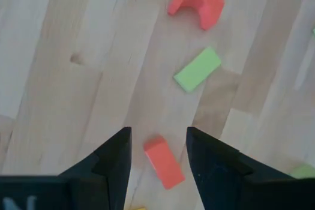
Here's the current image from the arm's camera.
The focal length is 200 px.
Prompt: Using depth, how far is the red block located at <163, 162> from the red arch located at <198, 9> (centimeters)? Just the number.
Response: 20.6

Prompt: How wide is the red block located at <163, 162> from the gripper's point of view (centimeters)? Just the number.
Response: 3.0

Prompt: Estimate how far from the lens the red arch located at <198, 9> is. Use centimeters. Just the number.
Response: 25.6

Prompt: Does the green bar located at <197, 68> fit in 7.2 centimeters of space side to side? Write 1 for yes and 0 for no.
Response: 1

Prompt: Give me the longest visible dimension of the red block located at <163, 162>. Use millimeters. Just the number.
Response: 70

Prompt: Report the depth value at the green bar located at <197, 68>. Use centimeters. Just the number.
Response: 26.1

